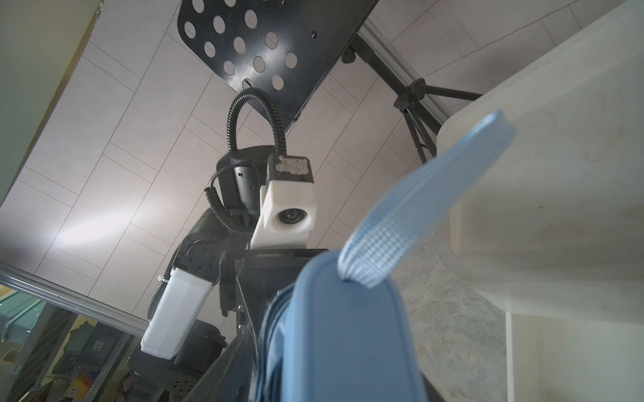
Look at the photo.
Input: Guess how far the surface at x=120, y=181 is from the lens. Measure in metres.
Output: 0.617 metres
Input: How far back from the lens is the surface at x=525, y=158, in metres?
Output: 0.228 metres
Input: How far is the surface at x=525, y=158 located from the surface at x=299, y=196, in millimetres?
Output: 240 millimetres
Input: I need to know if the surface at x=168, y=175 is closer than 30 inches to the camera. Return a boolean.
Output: True
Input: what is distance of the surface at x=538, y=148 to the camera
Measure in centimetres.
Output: 22.0 centimetres
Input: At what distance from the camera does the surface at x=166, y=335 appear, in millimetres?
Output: 336 millimetres
